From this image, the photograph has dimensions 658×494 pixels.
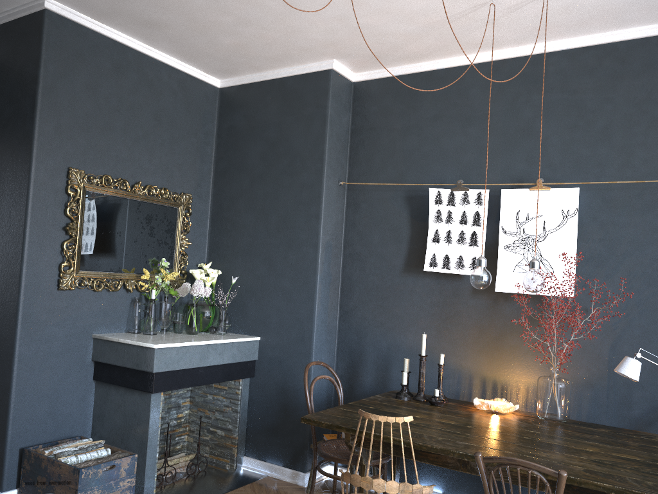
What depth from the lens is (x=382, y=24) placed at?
347 cm

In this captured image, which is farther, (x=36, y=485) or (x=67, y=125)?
(x=67, y=125)

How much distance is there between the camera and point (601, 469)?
7.63 feet

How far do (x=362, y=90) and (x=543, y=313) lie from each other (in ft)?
7.04

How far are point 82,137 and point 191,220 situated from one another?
1070 millimetres

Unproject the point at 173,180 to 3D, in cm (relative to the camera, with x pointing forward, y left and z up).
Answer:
(431, 118, 57)

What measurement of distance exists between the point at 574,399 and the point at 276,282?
213 centimetres

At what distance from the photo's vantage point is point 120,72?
12.8 feet

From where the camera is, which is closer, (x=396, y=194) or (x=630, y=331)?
(x=630, y=331)

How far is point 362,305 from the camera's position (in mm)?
4172

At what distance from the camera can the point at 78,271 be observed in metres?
3.63

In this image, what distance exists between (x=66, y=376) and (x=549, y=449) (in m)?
2.86

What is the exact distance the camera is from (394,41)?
3.70 metres

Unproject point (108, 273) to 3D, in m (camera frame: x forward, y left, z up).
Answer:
(3.82, 1.48, -0.11)

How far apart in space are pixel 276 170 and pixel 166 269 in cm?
110

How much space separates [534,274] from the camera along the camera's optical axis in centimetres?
289

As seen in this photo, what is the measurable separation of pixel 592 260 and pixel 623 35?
4.38ft

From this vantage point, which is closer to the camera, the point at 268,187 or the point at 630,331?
the point at 630,331

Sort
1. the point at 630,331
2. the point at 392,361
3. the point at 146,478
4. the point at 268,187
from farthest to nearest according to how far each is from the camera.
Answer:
the point at 268,187 → the point at 392,361 → the point at 146,478 → the point at 630,331

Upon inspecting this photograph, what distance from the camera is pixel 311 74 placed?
13.8 ft

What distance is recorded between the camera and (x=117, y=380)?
3.64 metres

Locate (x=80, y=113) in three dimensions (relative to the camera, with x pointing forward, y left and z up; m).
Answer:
(3.64, 1.59, 0.91)

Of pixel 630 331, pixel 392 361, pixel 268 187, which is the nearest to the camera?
pixel 630 331
